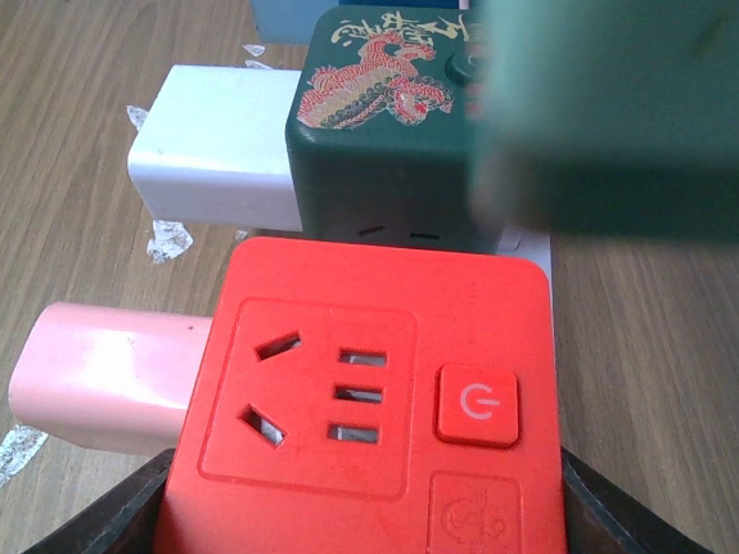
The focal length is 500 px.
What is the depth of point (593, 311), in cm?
19.0
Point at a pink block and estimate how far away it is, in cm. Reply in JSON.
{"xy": [103, 378], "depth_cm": 9.7}
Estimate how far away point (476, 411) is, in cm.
7.7
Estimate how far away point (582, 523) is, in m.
0.07
